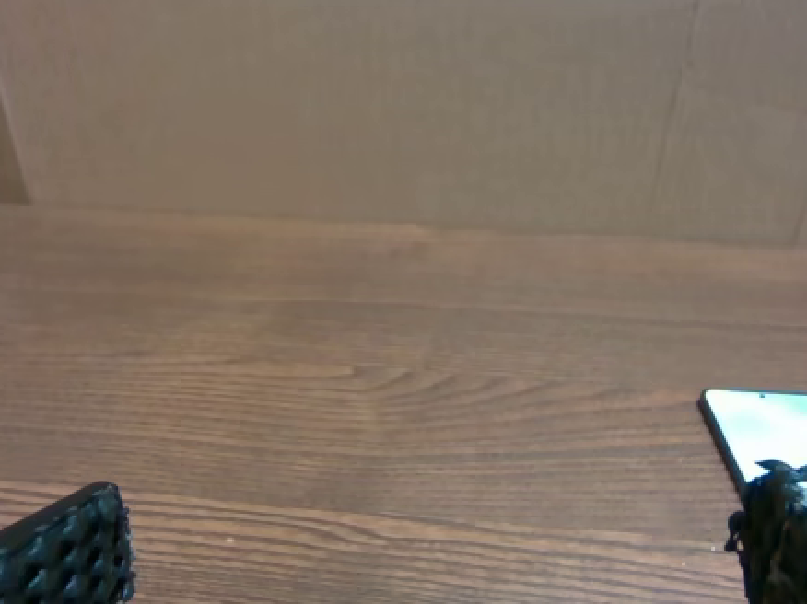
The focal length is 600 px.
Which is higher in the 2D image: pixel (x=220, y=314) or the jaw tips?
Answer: Pixel (x=220, y=314) is higher in the 2D image.
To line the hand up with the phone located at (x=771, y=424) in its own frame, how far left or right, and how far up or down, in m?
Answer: You'd move 0.209 m right and 0.147 m down.
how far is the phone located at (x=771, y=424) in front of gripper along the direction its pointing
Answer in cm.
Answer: Estimated 21.4 cm.
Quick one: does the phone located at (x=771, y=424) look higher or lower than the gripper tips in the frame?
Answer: In the frame, the phone located at (x=771, y=424) appears higher than the gripper tips.
